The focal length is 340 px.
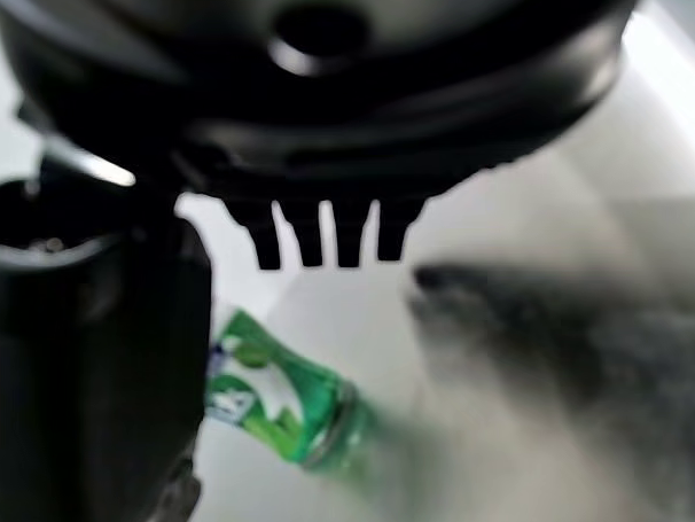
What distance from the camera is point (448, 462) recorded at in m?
0.10

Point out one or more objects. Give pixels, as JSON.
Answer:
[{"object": "can", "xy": [284, 404]}]

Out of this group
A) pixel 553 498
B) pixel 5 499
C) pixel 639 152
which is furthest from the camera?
pixel 639 152

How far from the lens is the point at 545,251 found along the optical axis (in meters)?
0.12

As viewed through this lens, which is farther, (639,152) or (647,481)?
(639,152)

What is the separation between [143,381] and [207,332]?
14mm

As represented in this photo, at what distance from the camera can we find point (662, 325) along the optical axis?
0.08 meters

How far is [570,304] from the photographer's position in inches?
3.93

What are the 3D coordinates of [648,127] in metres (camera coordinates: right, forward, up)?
(0.091, 0.108, 0.040)

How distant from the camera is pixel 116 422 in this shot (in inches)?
2.26

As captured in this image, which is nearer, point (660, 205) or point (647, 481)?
point (647, 481)

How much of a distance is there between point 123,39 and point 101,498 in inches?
2.93

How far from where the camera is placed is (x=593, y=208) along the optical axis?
0.360 feet

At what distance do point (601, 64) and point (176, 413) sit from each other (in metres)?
0.10

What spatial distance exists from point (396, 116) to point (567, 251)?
0.08m

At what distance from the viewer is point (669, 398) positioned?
0.07 metres

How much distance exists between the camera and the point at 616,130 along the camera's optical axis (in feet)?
0.38

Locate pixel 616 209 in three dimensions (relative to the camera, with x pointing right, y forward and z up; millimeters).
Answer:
(79, 104, 15)
